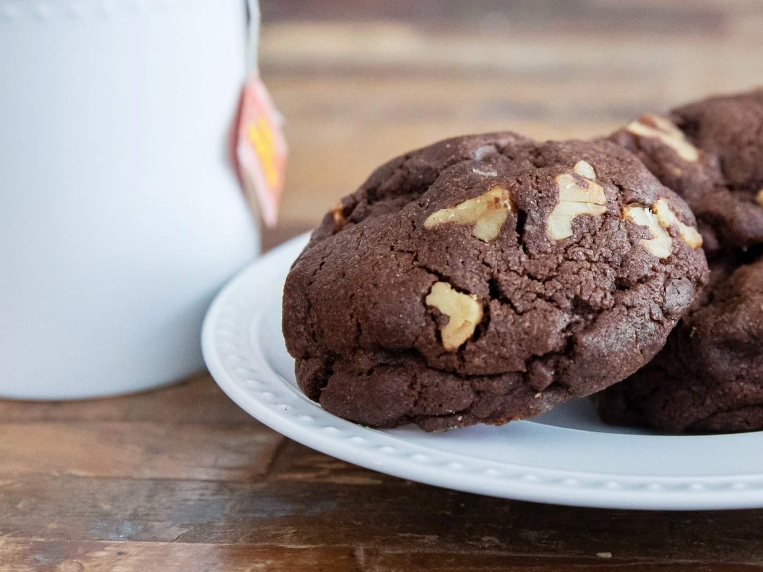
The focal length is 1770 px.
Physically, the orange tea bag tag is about 32 millimetres in length.
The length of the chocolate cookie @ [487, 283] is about 71 millimetres.
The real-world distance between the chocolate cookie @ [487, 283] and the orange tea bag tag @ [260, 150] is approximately 87 millimetres.
